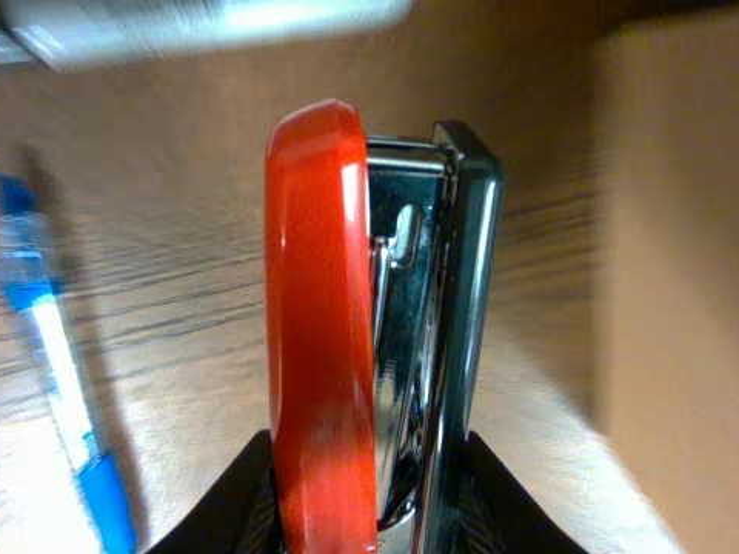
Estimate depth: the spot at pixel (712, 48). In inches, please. I'd estimate 5.0 in.
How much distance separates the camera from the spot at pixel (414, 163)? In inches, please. Around 2.4 in.
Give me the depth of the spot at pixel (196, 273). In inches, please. That's 5.7 in.
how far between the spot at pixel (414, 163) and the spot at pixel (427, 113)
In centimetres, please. About 7.7 cm, straight-line.
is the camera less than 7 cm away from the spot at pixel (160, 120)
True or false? False.
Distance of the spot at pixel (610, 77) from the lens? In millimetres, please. I'd estimate 130 mm.
